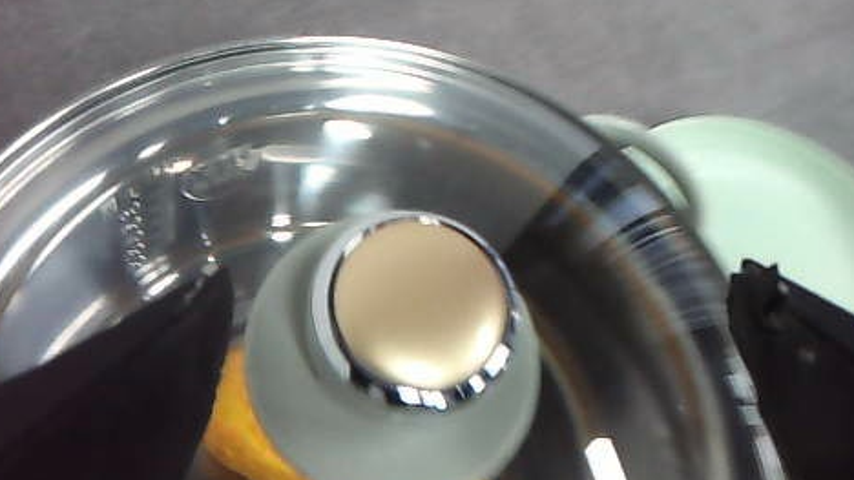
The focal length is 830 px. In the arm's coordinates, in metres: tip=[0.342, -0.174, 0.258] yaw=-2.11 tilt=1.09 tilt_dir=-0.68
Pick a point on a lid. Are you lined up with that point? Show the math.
Lid: pixel (218, 157)
Going straight down, the gripper lands at: (418, 416)
Gap right in the picture ~ -0.061 m
Gap up in the picture ~ 0.107 m
Picture right, in the arm's axes = (cos(yaw), sin(yaw)) = (cos(-2.11), sin(-2.11)) = (-0.513, -0.858)
Picture up, in the arm's axes = (-sin(yaw), cos(yaw)) = (0.858, -0.513)
Move = gap right * picture right + gap up * picture up = -0.061 * (-0.513, -0.858) + 0.107 * (0.858, -0.513) = (0.123, -0.003) m
Goal = tip + move = (0.342, -0.174) + (0.123, -0.003) = (0.465, -0.177) m
Length of the move = sqrt(0.123**2 + (-0.003)**2) = 0.123 m
Lined up (within 0.02 m)? 0.123 >= 0.02, so no
